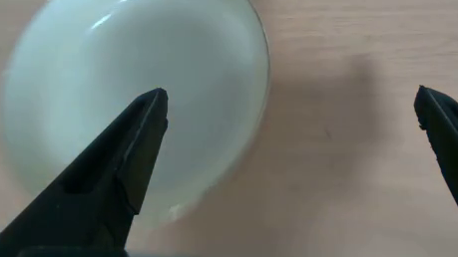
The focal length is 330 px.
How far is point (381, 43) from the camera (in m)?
0.17
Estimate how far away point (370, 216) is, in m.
0.15
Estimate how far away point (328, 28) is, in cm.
18.3
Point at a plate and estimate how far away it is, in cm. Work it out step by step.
Position in the image: (149, 25)
Edge pixels: (11, 55), (262, 109)
Size in pixels = √((262 − 11)² + (109 − 55)²) = 257 px
Physical size ≈ 14.4 cm
Distance from the camera = focal length × physical size / size in pixels = 330 × 14.4 / 257 = 18.5 cm
